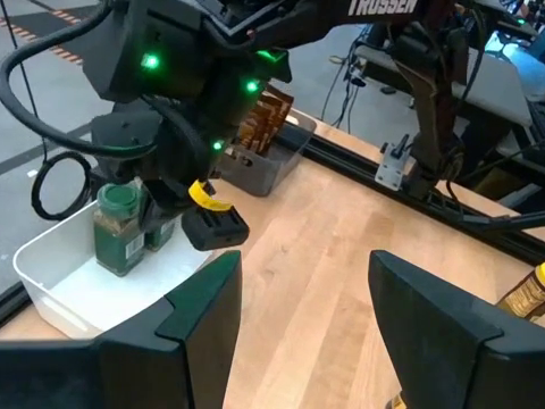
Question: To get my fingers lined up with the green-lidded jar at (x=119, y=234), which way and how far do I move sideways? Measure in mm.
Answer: left 172 mm

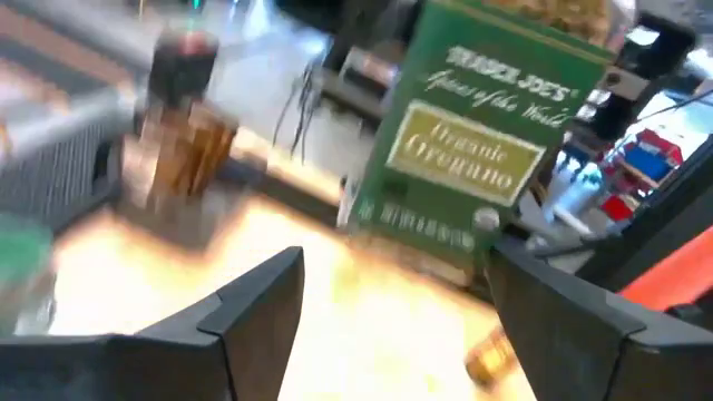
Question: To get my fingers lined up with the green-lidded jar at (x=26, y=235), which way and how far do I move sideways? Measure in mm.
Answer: left 247 mm

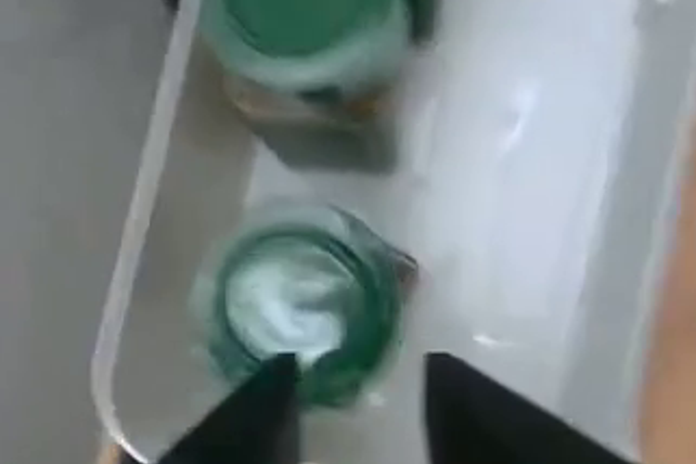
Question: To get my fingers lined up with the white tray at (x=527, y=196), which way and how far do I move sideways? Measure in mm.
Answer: right 68 mm

